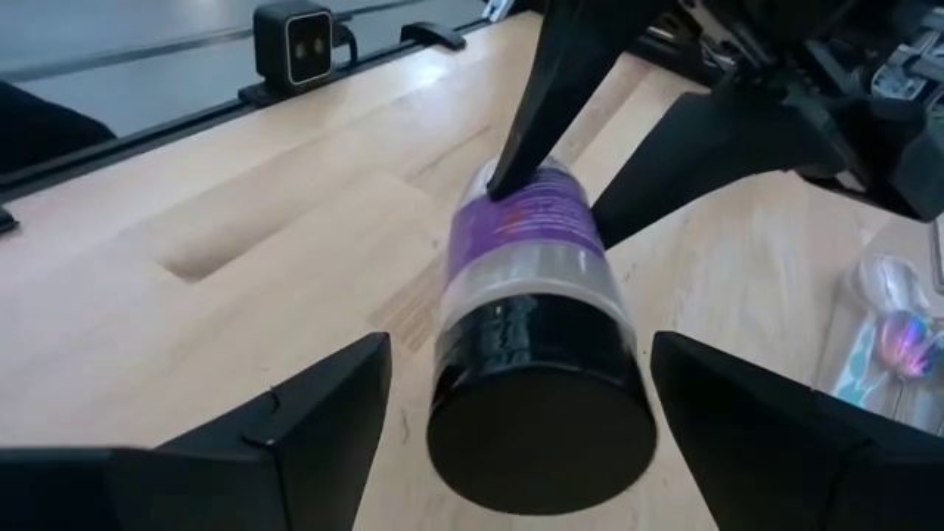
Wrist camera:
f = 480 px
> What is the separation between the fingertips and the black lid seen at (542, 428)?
Roughly 31 mm.
